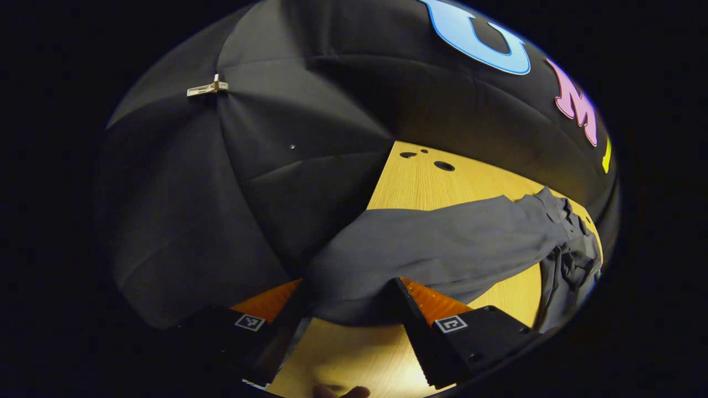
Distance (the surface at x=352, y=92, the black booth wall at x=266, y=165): 29.2 cm
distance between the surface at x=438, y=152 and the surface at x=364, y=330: 50.4 cm
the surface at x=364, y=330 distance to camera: 11.4 cm
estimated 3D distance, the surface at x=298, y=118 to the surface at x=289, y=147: 8.2 cm
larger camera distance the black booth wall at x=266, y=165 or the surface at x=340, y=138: the surface at x=340, y=138
